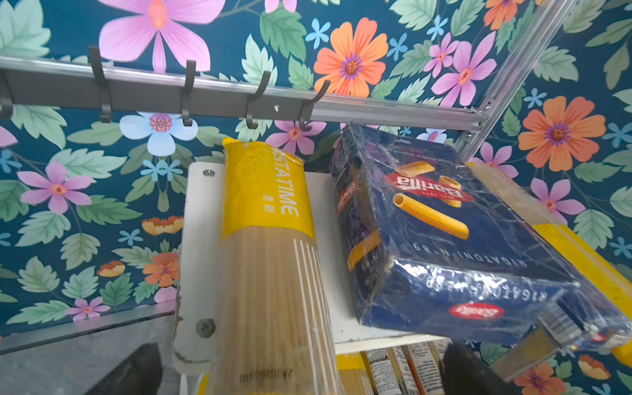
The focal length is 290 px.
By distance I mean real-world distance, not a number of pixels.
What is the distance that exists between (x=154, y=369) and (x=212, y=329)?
0.103m

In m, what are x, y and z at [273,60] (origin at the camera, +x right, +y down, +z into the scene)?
(-0.055, -0.163, 0.364)

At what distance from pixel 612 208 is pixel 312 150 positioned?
1.577ft

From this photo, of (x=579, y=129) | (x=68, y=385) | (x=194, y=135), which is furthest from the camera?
(x=579, y=129)

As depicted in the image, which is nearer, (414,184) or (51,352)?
(414,184)

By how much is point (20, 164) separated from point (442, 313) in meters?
0.442

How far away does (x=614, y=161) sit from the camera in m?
0.460

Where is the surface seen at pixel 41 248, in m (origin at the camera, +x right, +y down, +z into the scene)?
(-0.377, 0.065, 0.384)

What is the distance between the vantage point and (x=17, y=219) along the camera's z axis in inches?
13.63

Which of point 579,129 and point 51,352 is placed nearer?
point 51,352

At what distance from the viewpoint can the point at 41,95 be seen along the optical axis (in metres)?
0.252

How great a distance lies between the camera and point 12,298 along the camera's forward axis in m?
0.409

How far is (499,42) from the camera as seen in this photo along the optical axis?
507 millimetres

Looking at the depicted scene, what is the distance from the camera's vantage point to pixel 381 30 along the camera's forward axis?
1.313 feet

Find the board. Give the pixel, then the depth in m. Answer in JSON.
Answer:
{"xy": [197, 248], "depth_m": 0.227}

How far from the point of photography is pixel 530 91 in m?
0.543

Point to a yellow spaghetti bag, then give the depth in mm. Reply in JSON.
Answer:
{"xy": [269, 256], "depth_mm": 197}

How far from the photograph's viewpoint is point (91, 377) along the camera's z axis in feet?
1.389

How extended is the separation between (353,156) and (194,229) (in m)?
0.153
